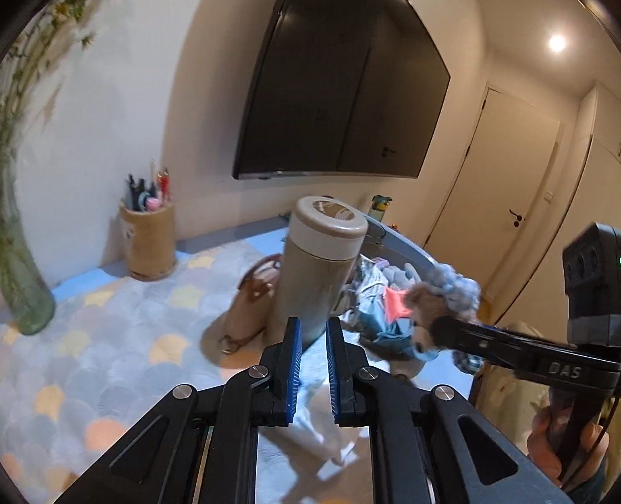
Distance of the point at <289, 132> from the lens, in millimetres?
380 mm.
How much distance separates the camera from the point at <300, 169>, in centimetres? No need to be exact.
45 cm.
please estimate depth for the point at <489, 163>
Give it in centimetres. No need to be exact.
182 cm.
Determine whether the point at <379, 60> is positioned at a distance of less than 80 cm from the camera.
Yes.
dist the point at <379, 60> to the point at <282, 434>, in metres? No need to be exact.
0.69 m.
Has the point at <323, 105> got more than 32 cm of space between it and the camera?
Yes.
